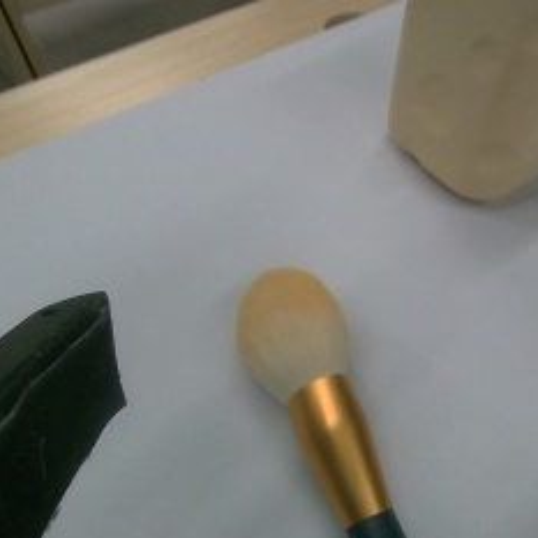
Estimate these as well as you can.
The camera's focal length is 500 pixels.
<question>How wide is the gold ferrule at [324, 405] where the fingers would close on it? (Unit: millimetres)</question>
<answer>22mm</answer>
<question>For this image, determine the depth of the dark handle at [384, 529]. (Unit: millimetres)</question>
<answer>153mm</answer>
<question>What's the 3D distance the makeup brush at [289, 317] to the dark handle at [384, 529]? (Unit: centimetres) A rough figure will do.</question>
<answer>7cm</answer>
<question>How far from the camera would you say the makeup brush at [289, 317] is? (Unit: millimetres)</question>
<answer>177mm</answer>
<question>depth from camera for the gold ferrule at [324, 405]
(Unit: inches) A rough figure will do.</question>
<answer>7in</answer>
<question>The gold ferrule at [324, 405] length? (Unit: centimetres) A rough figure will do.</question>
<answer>4cm</answer>
